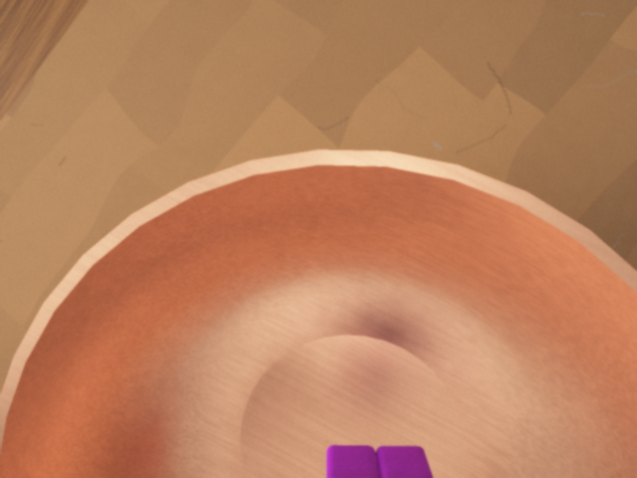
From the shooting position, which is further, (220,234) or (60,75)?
(60,75)

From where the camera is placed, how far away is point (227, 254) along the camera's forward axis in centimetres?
14.2

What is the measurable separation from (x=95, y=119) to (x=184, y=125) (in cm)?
2.8

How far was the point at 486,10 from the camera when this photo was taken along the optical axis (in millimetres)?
152

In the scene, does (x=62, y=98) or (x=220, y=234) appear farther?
(x=62, y=98)

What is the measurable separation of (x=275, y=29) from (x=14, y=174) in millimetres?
92

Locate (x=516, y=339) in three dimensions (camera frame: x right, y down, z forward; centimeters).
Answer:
(5.2, 2.6, 14.4)

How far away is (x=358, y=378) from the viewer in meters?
0.159

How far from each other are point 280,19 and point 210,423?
120 millimetres

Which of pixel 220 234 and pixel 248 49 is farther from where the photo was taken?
pixel 248 49

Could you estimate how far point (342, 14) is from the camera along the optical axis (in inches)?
6.16

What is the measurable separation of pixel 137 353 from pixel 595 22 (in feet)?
0.501

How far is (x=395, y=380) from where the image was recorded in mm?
157

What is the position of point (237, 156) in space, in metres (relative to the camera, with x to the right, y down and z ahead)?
(-0.024, -0.024, 0.162)

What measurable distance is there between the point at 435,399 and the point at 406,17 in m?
0.108

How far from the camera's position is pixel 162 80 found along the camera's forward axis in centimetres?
16.3

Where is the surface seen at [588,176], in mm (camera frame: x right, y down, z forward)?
(75, -17, 152)

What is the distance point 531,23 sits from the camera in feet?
0.496

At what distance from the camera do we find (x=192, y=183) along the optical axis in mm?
116

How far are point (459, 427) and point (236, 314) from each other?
7.1cm

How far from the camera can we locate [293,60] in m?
0.159
